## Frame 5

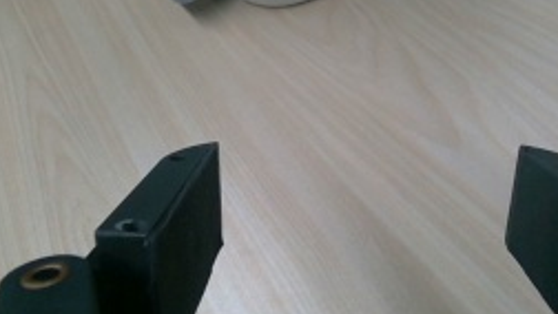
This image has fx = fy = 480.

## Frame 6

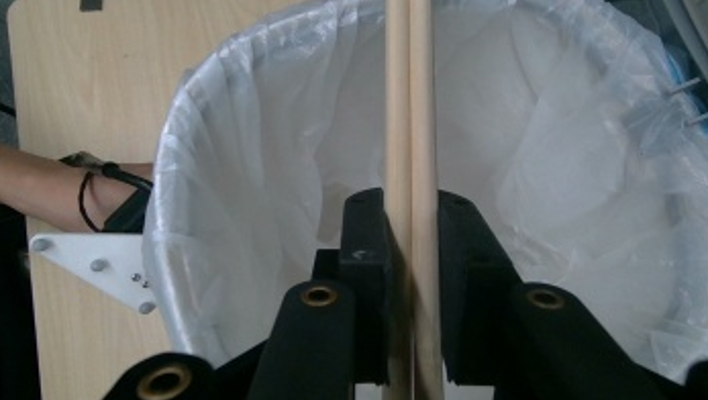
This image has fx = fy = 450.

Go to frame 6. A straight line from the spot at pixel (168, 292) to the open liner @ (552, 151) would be 19.0 cm long.
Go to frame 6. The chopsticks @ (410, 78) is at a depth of 10.6 cm.
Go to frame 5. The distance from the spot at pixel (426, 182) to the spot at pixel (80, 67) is 23.4 cm.
